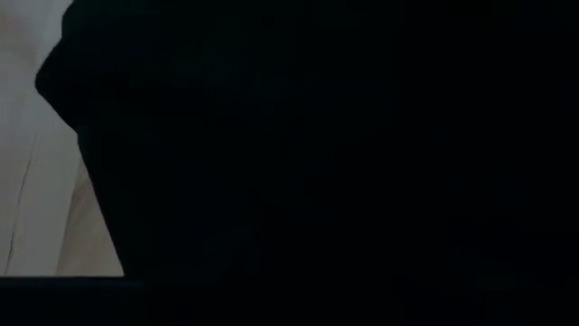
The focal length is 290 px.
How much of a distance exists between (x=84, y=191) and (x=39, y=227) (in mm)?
25

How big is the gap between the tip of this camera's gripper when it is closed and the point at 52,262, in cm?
12.2

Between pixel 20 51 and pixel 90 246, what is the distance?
0.150 meters

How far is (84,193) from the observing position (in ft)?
0.470

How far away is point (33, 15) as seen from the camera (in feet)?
0.662

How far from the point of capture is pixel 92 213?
0.139 meters

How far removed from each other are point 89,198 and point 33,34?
13.6 cm

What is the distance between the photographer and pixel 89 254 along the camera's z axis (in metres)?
0.131

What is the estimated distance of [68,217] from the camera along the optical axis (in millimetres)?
139

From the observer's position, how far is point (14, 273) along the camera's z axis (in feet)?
0.431

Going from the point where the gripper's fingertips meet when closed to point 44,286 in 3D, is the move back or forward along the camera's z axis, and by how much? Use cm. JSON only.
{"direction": "back", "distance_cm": 7.3}

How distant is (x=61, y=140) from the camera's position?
15.7cm

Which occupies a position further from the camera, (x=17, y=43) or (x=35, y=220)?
(x=17, y=43)

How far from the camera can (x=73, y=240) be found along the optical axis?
5.28 inches

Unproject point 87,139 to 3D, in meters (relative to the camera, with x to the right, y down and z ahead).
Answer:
(-0.084, -0.010, 0.121)

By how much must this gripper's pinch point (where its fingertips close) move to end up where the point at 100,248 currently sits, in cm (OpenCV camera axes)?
(-9.6, 1.9, 2.2)

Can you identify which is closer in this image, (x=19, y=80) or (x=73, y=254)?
(x=73, y=254)

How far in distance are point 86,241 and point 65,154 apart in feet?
0.169

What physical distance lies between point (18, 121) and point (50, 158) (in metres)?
0.037

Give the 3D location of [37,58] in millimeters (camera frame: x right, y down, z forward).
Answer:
(-160, -67, 185)

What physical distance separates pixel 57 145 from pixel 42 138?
0.038 feet

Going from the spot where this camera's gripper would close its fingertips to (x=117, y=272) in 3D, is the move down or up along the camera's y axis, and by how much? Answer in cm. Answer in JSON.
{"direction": "down", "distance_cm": 2.8}

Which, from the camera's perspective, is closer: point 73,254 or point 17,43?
point 73,254

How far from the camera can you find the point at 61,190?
145 mm

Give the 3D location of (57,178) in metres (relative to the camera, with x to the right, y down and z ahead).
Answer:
(-0.118, 0.007, 0.148)
